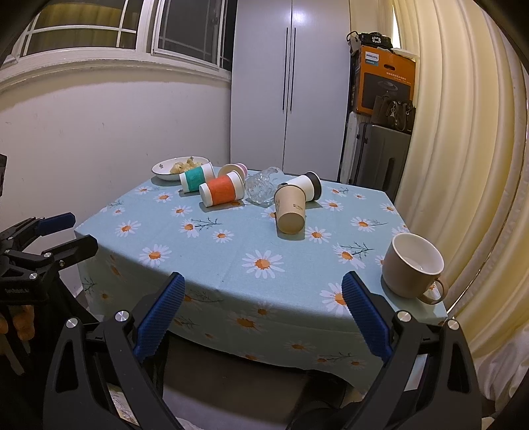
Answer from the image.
Prompt: If you swept your eyes down from the top edge of the picture, which of the teal-sleeved cup at (202,173) or the beige mug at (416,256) would you come to first?
Response: The teal-sleeved cup.

Prompt: From the camera's view, to catch the beige mug before it topples sideways into the teal-sleeved cup at (202,173), put the support on its left or right side?
Response: Left.

Prompt: If the beige mug were pushed straight toward the teal-sleeved cup at (202,173), which way would it move from the camera's view, right or left?
Response: Left.

Prompt: Would the beige mug need a longer hook than the beige paper cup at (289,199) to pull it in to the camera?
Response: No.

Prompt: Treating the image as a 2D array with row 0 at the bottom, is the beige mug in a higher-numbered row than the teal-sleeved cup at (202,173)?
Response: No.

